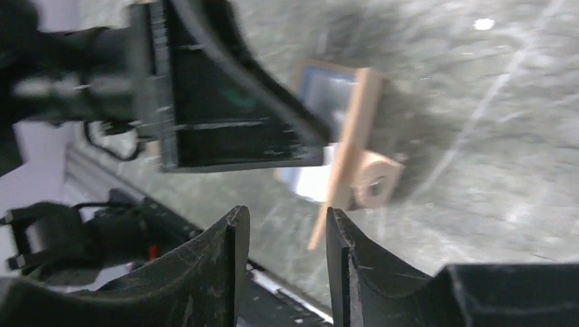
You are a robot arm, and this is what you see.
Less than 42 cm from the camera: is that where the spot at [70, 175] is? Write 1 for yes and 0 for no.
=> 0
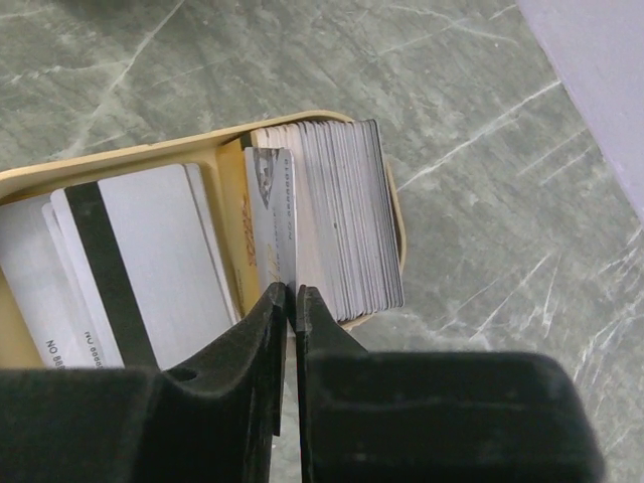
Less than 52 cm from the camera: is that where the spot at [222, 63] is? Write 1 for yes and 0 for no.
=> 1
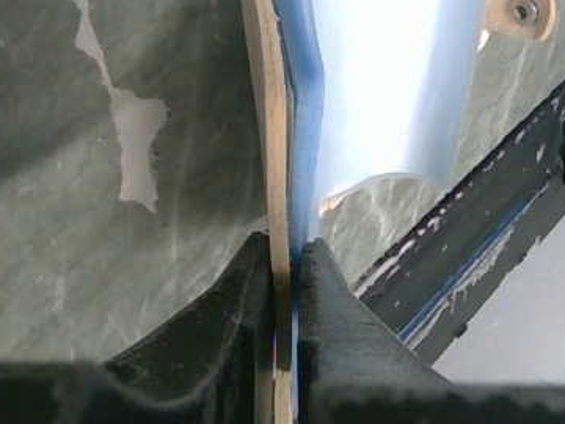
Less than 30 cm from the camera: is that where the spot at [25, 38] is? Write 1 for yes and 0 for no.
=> 1
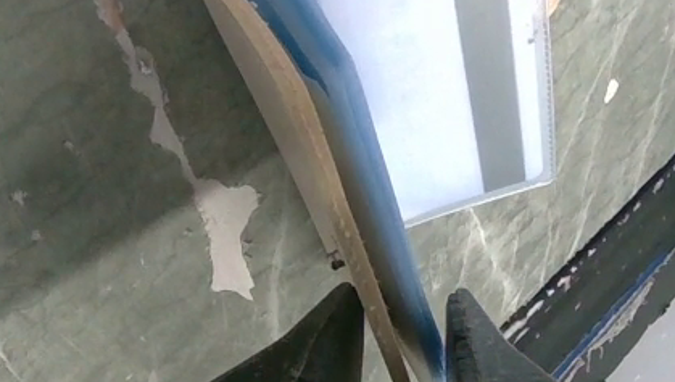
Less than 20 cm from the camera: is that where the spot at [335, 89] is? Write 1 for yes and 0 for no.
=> 1
